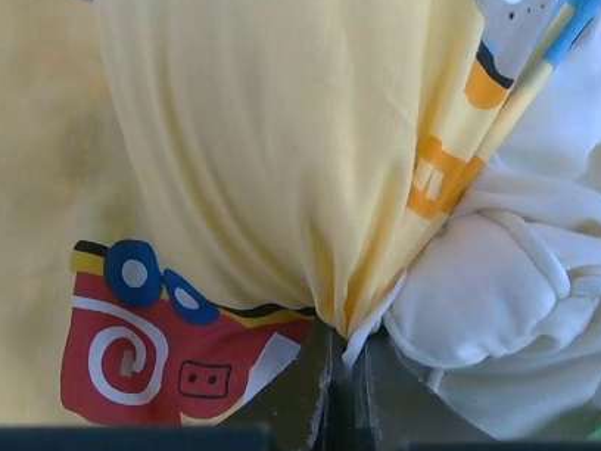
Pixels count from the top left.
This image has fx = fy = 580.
1. the depth at the surface at [0, 295]? (Unit: centimetres)
15.4 cm.
2. Give the 3D distance separating the cream pillow at [525, 282] and the surface at [584, 233]. (Unit: centimetres)
My estimate is 2.2 cm.
3. So how far away from us is the cream pillow at [525, 282] in this picture? (Unit: centimetres)
It's about 11.1 cm away.
4. From where the camera is, is the surface at [143, 106] the more distant one compared to the surface at [19, 413]? (yes/no)
No
5. quick check: the surface at [495, 298] or the surface at [15, 80] closer to cam?
I'd say the surface at [495, 298].
6. What is the depth value of the surface at [165, 174]? (Unit: centimetres)
It's 12.8 cm away.
